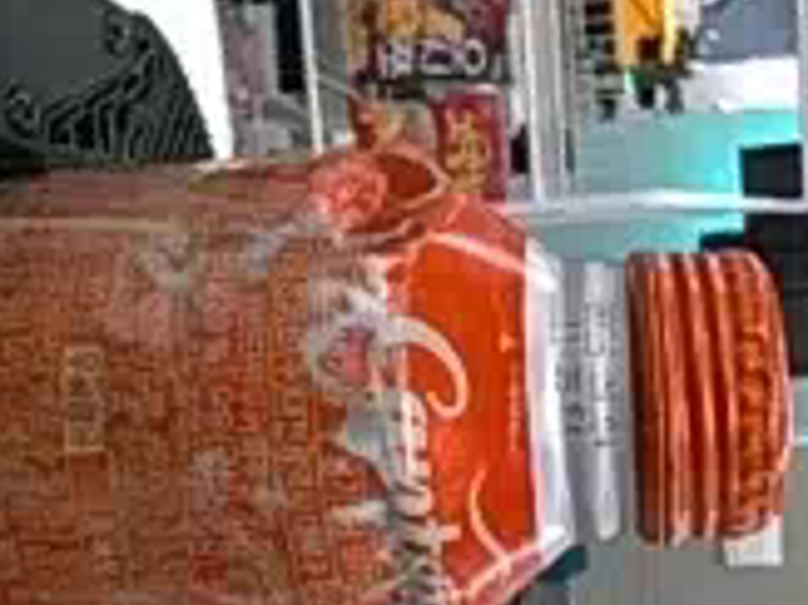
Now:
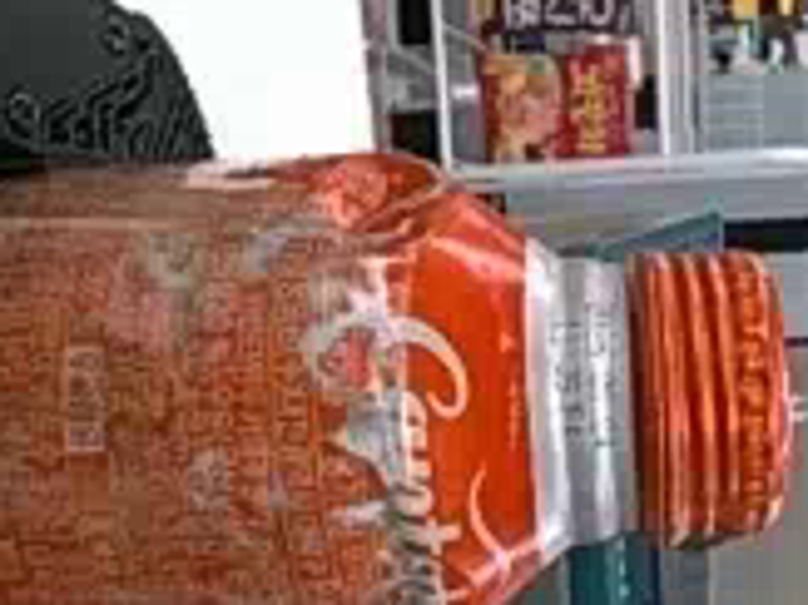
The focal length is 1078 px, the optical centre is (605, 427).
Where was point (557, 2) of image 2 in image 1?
[431, 52]
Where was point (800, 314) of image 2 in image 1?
hidden
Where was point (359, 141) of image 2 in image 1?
hidden
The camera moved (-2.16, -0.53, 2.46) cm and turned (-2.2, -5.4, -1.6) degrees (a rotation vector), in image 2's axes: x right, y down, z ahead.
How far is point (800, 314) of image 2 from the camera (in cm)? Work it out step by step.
Same point in image 1: hidden, so can't triangulate
Depth by eye ≈ 226.2 cm
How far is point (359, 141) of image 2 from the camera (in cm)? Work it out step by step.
Same point in image 1: hidden, so can't triangulate
Depth by eye ≈ 71.8 cm
